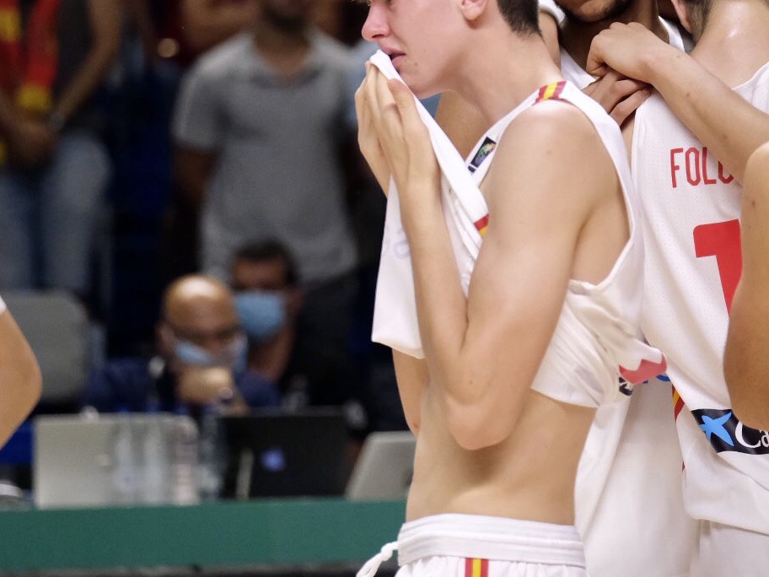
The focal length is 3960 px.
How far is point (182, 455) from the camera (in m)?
13.437
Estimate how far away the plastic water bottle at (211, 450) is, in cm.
1354.7
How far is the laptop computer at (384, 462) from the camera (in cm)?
1283.6
